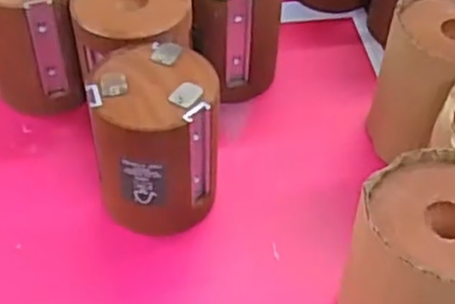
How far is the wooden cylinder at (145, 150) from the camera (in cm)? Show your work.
Edge pixels: (155, 41), (155, 236)
Real span ≈ 12.4 cm
Span in pixels = 236 − 41 = 195 px
Focal length ≈ 680 px
Depth = focal length × real span / span in pixels = 680 × 12.4 / 195 = 43.2 cm
